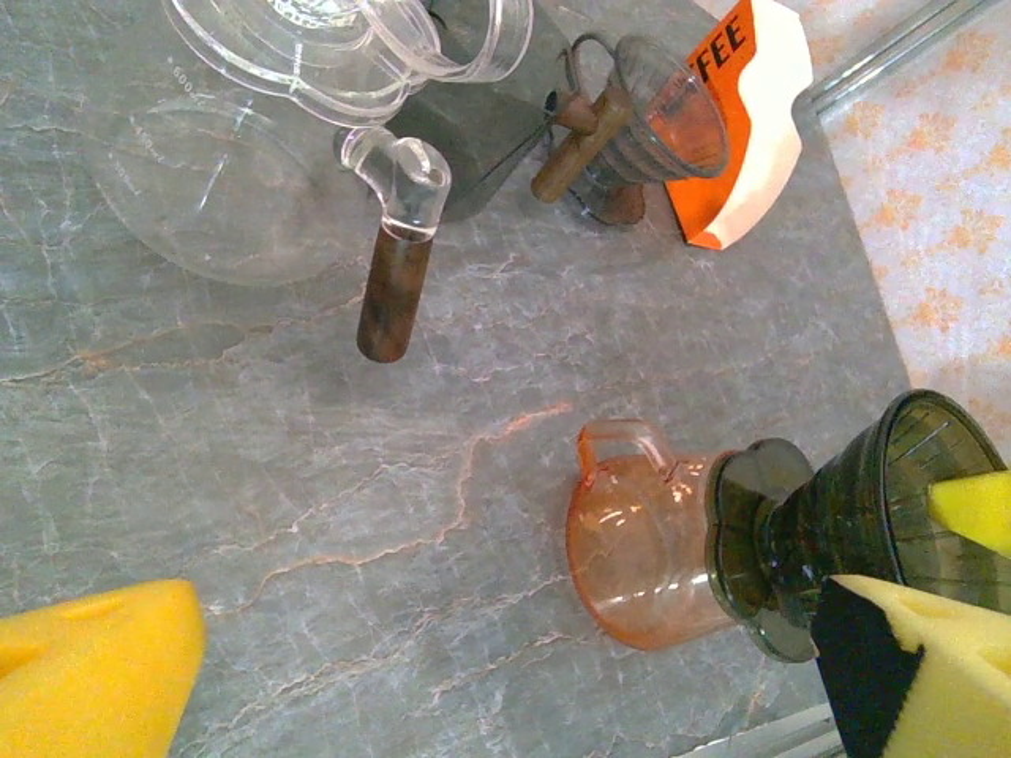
what's the camera-frame offset from the brown handle located at (398,269) to the dripper located at (766,528) (left/right, up/down, forward/back)? I need it in inches.
5.8in right, 4.0in down, 0.9in forward
is a 2in opening between the fingers too small for the brown handle?
no
